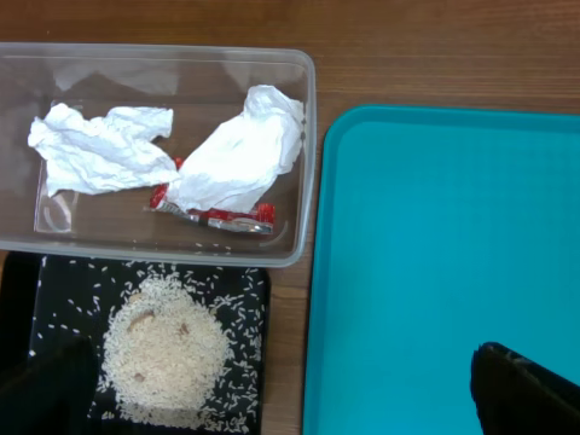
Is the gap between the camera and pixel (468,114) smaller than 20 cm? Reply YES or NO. NO
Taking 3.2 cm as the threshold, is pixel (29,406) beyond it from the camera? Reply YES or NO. YES
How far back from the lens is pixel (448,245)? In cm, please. about 40.0 cm
